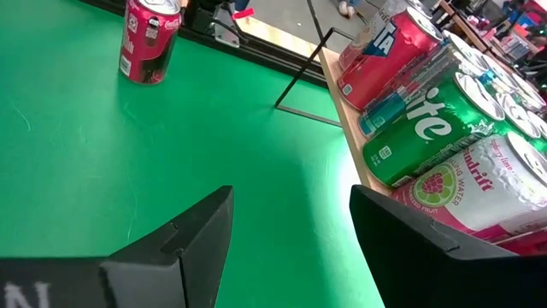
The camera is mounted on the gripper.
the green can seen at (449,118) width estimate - 6.0cm
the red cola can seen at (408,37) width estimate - 4.9cm
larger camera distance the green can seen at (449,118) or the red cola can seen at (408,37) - The red cola can
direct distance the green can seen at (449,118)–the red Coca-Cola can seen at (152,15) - 33.4cm
